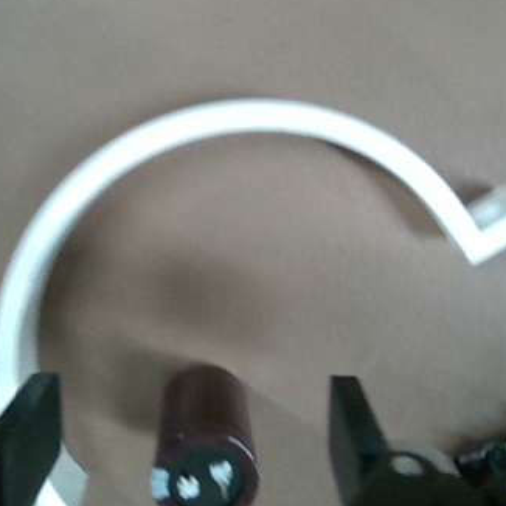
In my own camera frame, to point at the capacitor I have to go down.
